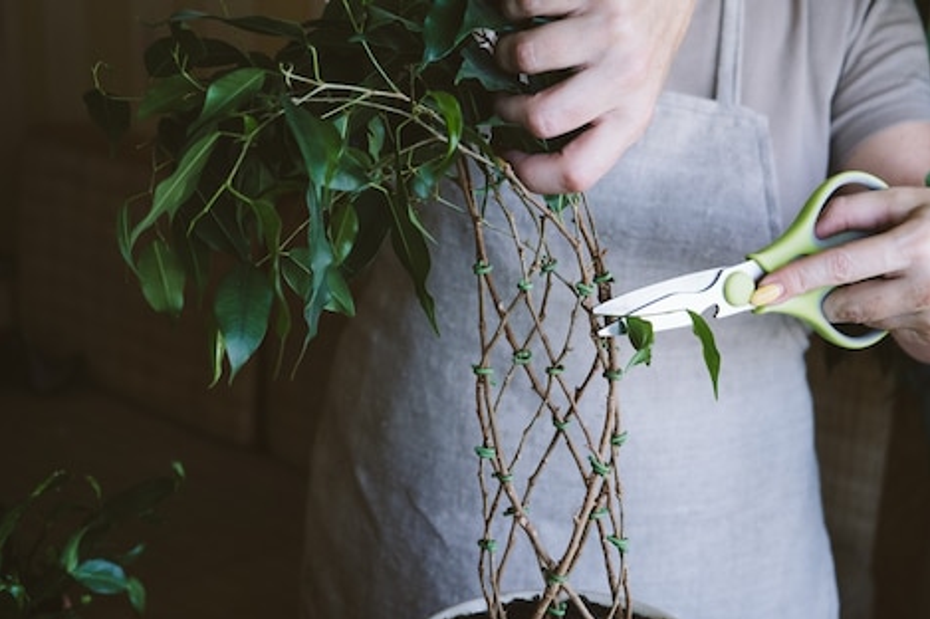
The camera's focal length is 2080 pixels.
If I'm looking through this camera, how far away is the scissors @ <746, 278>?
4.1 feet
